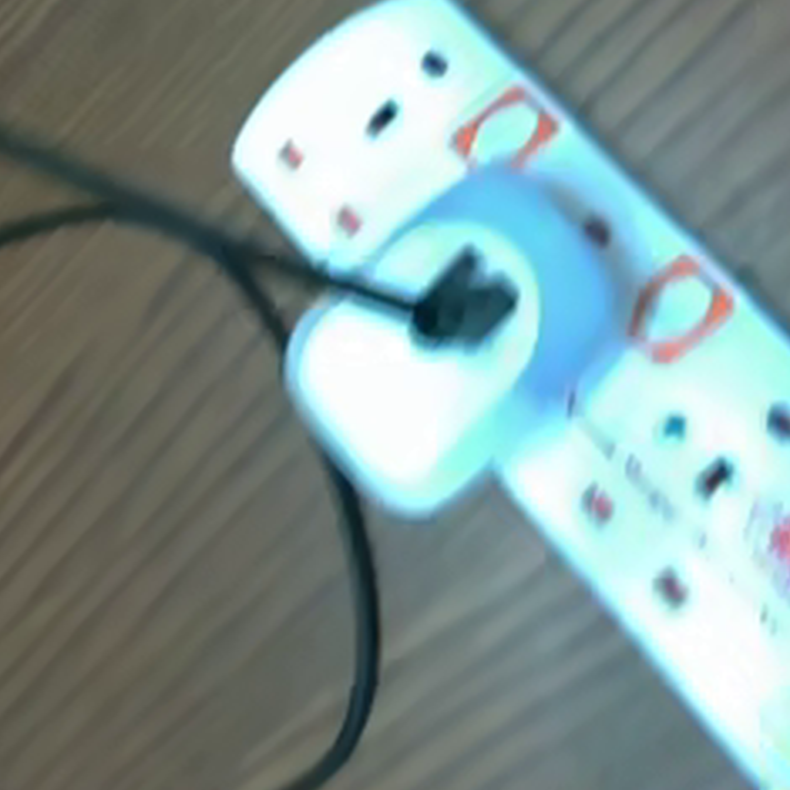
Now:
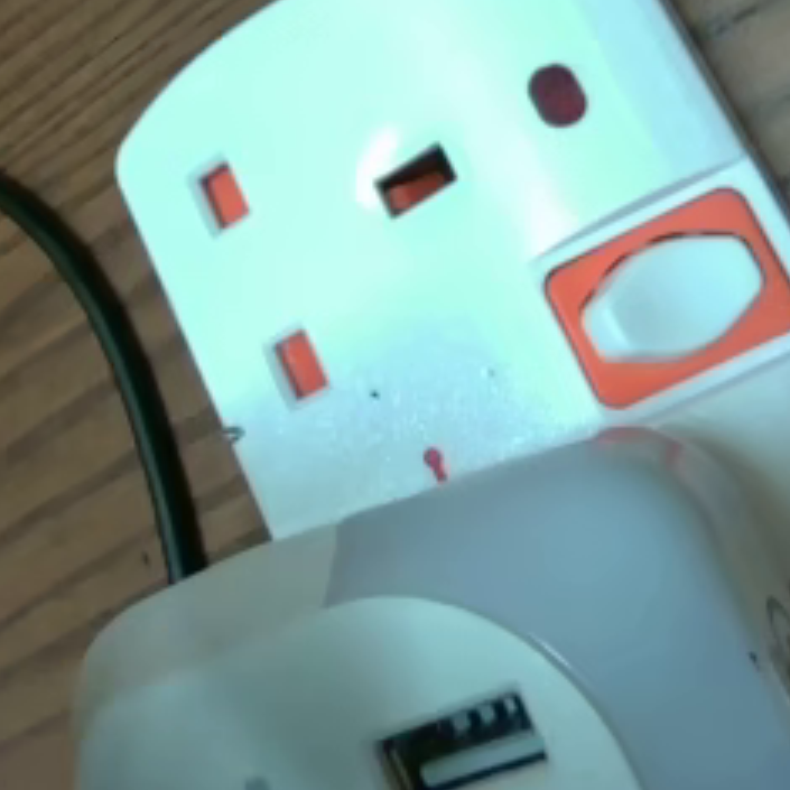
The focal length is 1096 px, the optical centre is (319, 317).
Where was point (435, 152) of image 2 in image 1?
[389, 103]
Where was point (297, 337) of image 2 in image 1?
[344, 209]
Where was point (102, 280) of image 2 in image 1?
[223, 244]
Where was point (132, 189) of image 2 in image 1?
[245, 169]
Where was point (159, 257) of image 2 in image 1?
[265, 195]
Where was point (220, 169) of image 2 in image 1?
[288, 144]
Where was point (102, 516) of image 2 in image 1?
[248, 376]
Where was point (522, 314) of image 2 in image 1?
[443, 160]
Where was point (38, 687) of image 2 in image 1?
[229, 493]
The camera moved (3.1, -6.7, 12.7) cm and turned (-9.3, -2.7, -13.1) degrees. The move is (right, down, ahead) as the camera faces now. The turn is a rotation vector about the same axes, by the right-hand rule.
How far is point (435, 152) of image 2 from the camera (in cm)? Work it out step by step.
In image 1: (389, 103)
Lens distortion: small
With the camera's turn undone = (389, 103) rotated by (9.3, 2.7, 13.1) degrees = (515, -60)
Parallax in y = -60 - 152 = -212 px
Pixels from centre = -60 - 317 = -377 px
Depth = (focal length × move down - pixels from centre × move ahead) / parallax = (1096 × (-6.7) - (-377) × 12.7) / (-212) = (-7343.2 - (-4787.9)) / (-212) = -2555.3 / (-212) = 12.1 cm
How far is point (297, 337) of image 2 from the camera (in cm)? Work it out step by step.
In image 1: (344, 209)
Lens distortion: small
With the camera's turn undone = (344, 209) rotated by (9.3, 2.7, 13.1) degrees = (442, 41)
Parallax in y = 41 - 337 = -296 px
Pixels from centre = 41 - 317 = -276 px
Depth = (focal length × move down - pixels from centre × move ahead) / parallax = (1096 × (-6.7) - (-276) × 12.7) / (-296) = (-7343.2 - (-3505.2)) / (-296) = -3838 / (-296) = 13.0 cm
